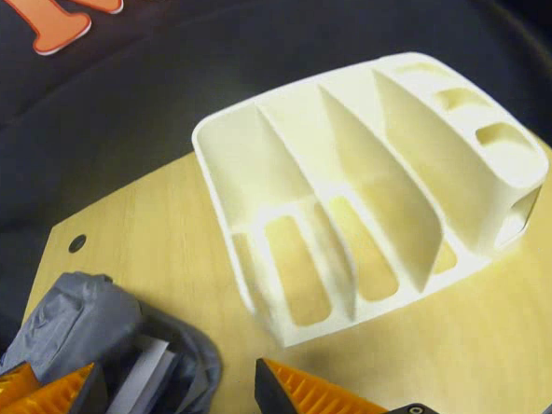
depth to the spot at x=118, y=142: 55cm
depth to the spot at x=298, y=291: 32cm
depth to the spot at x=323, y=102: 34cm
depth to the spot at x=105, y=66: 43cm
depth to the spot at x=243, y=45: 50cm
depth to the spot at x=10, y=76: 34cm
